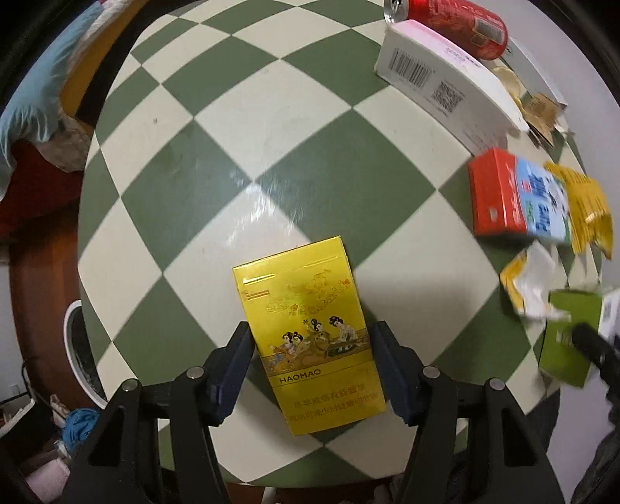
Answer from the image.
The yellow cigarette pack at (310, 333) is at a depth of 11.1 centimetres.
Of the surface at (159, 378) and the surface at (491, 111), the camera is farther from the surface at (159, 378).
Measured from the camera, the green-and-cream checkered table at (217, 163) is 12.1 centimetres away.
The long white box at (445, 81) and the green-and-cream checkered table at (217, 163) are 13.9 centimetres apart.
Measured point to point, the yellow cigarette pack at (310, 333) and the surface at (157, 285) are 9.4 centimetres apart.
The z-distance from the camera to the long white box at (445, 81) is 8.7 centimetres.
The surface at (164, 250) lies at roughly 12.0 centimetres from the camera.
